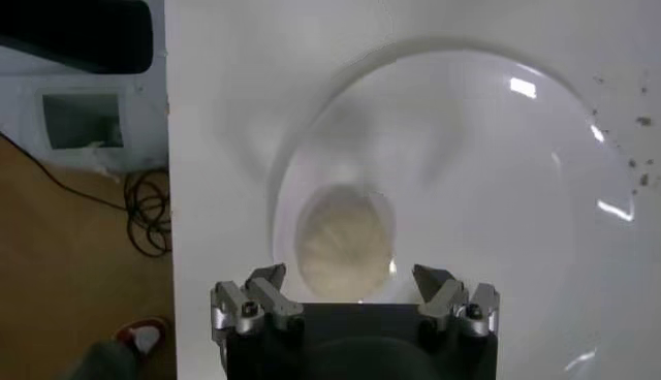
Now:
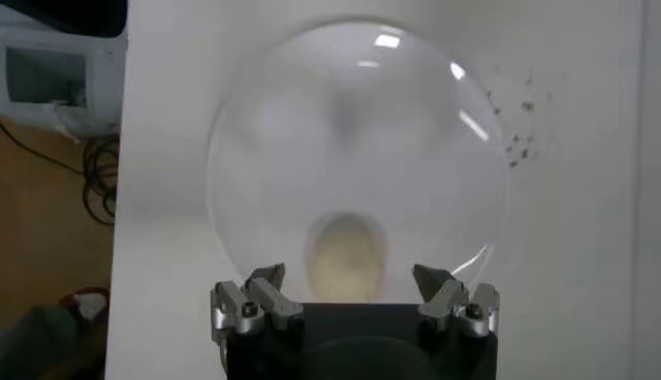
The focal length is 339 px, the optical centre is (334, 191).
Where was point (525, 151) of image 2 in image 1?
[644, 176]
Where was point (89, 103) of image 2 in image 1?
[125, 142]
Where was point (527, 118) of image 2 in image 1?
[644, 135]
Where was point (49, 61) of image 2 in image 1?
[83, 104]
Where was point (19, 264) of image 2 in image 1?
[75, 303]
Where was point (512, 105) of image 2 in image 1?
[624, 124]
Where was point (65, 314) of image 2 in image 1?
[123, 349]
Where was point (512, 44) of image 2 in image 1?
[620, 48]
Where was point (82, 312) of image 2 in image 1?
[138, 345]
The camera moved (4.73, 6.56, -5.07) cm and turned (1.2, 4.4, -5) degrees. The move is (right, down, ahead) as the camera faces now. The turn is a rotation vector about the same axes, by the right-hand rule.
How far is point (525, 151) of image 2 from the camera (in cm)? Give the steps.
Same point in image 1: (644, 176)
Lens distortion: small
With the camera's turn undone = (644, 176) rotated by (-1.2, -4.4, 5) degrees = (599, 208)
Shift in x = 599 - 525 = 74 px
Pixels from centre = 599 - 334 = 265 px
Depth = (focal length * move right - pixels from centre * move ahead) / shift = (339 * 4.73 - 265 * (-5.07)) / 74 = (1603.47 - (-1343.55)) / 74 = 2947.02 / 74 = 39.8 cm
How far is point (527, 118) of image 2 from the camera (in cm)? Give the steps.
Same point in image 1: (644, 135)
Lens distortion: small
With the camera's turn undone = (644, 135) rotated by (-1.2, -4.4, 5) degrees = (602, 170)
Shift in x = 602 - 527 = 75 px
Pixels from centre = 602 - 334 = 268 px
Depth = (focal length * move right - pixels from centre * move ahead) / shift = (339 * 4.73 - 268 * (-5.07)) / 75 = (1603.47 - (-1358.76)) / 75 = 2962.23 / 75 = 39.5 cm
